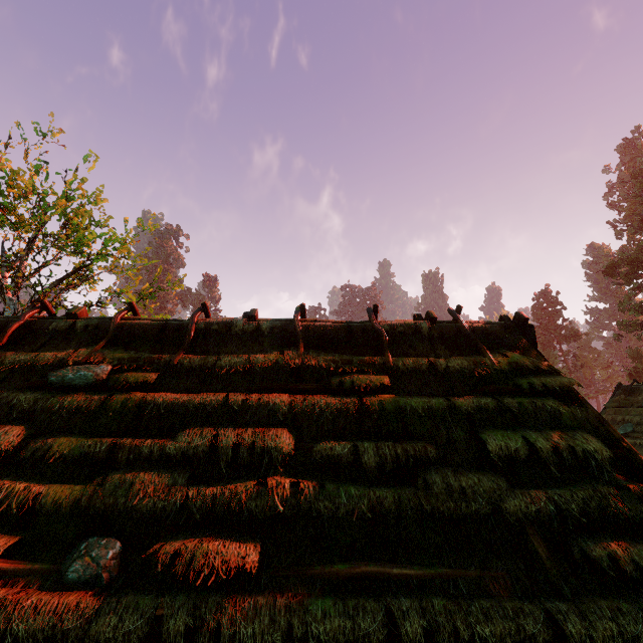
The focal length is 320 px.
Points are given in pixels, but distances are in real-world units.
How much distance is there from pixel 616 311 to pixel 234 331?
3705 inches

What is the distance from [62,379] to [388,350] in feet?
18.8

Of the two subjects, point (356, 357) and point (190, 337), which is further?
point (190, 337)

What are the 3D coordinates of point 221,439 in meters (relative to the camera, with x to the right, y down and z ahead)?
(-1.38, 1.63, 4.45)

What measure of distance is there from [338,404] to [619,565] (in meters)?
3.53

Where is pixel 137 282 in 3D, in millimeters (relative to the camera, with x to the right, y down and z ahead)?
(-6357, -1334, 11086)

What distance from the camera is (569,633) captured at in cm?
278

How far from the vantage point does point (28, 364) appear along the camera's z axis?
5.84m

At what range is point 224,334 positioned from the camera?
6.98 metres

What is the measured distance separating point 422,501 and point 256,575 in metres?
1.97

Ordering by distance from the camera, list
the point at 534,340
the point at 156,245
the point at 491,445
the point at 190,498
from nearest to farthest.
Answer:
the point at 190,498 → the point at 491,445 → the point at 534,340 → the point at 156,245

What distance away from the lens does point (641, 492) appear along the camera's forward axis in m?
3.80

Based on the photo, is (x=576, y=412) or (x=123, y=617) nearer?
(x=123, y=617)

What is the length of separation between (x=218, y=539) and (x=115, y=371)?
156 inches

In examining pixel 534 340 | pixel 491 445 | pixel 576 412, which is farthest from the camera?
pixel 534 340

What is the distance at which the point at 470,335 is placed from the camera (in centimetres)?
684

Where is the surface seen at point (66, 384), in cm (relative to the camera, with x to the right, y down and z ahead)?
(-425, 105, 536)

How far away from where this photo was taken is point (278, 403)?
5039 mm

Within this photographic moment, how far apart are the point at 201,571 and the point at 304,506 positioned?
1.19 meters

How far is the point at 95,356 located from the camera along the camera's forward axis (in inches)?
239

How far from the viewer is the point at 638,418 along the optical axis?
21453 millimetres

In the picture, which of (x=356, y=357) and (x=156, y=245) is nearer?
(x=356, y=357)

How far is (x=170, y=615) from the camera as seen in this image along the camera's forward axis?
2.83 m
